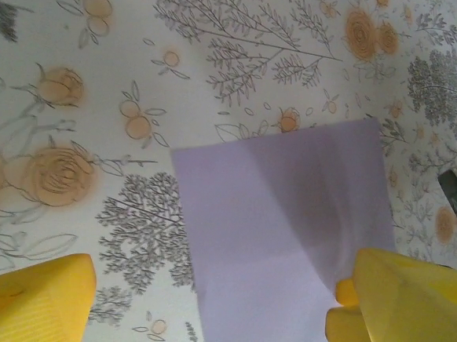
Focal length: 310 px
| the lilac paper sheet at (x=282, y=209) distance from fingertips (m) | 0.12 |
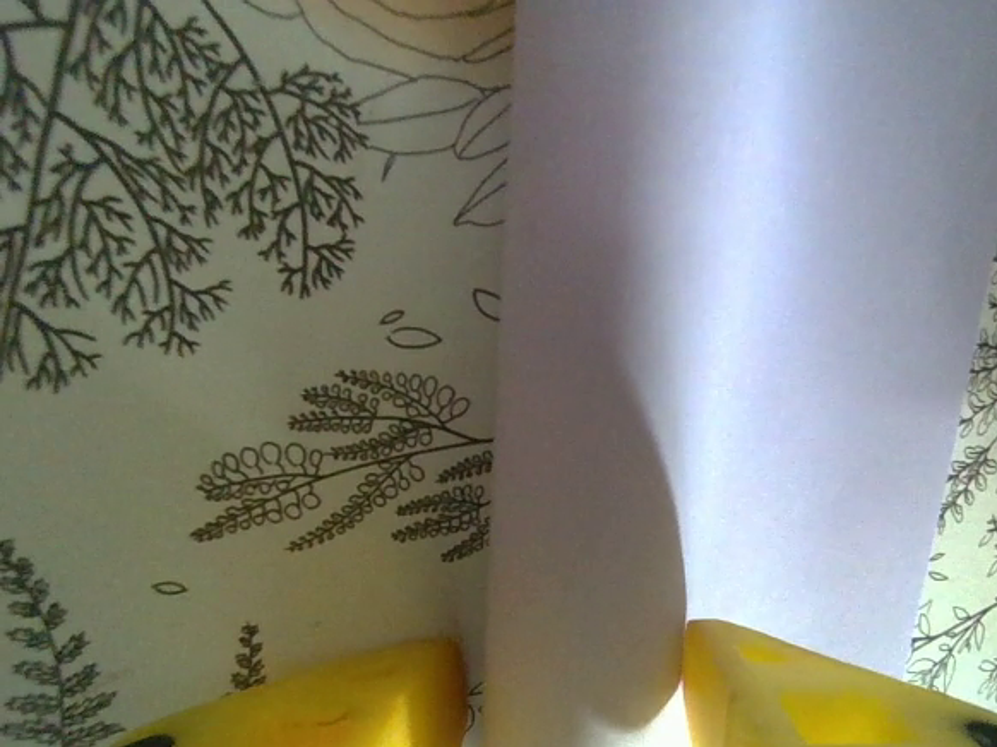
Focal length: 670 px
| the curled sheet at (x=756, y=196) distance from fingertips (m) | 0.07 |
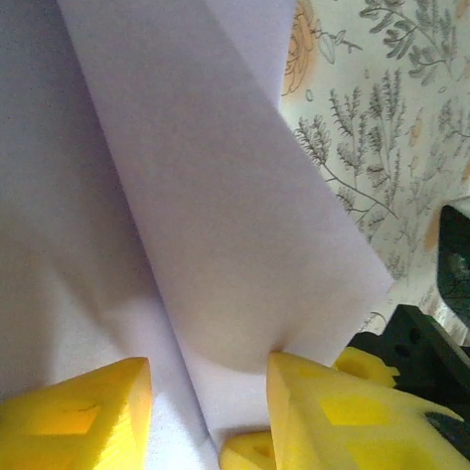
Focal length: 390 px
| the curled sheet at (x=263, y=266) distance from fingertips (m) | 0.03 |
